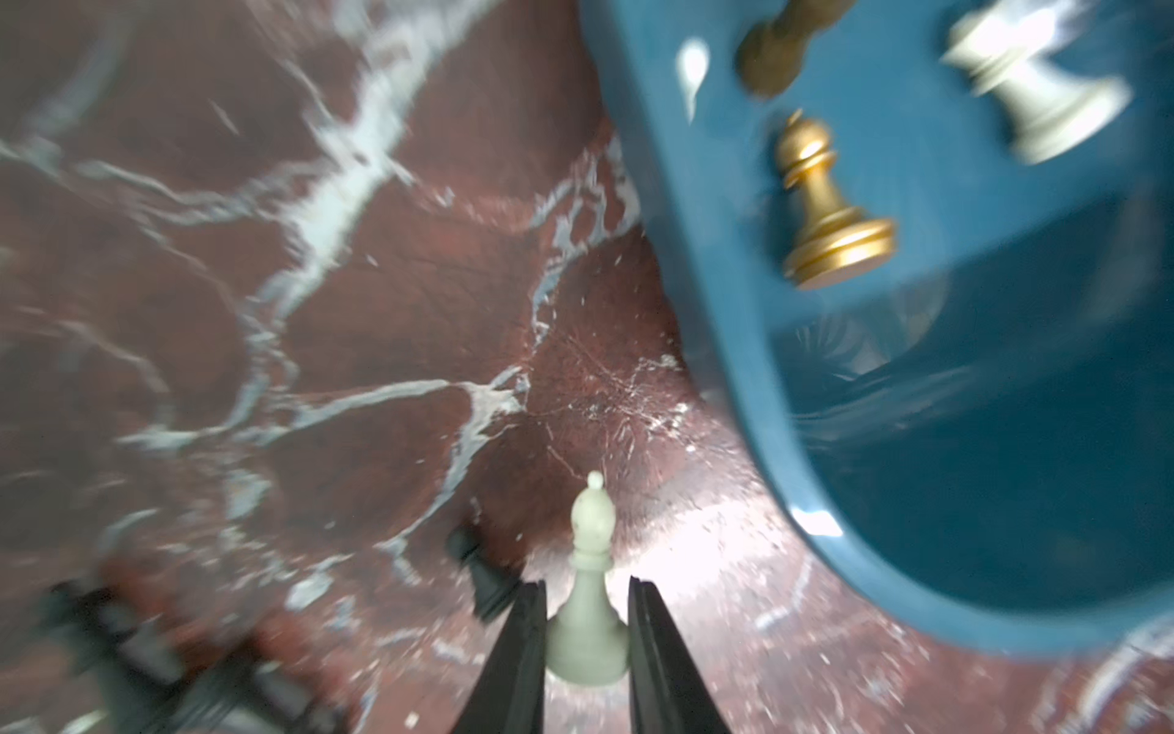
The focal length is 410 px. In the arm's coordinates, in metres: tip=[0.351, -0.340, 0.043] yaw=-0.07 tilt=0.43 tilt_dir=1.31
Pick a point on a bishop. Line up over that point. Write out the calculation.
Bishop: pixel (587, 573)
Where the gripper would land: (586, 596)
Offset right in the picture ≈ 0.000 m
Offset up in the picture ≈ 0.007 m
Picture right, in the arm's axes = (cos(yaw), sin(yaw)) = (cos(-0.07), sin(-0.07)) = (0.998, -0.070)
Picture up, in the arm's axes = (-sin(yaw), cos(yaw)) = (0.070, 0.998)
Move = offset right × picture right + offset up × picture up = 0.000 × (0.998, -0.070) + 0.007 × (0.070, 0.998) = (0.000, 0.007) m
Target = tip + move = (0.351, -0.340) + (0.000, 0.007) = (0.351, -0.333) m
Distance to move = √(0.000² + 0.007²) = 0.007 m
Already lined up (within 0.02 m)? 0.007 < 0.02, so yes
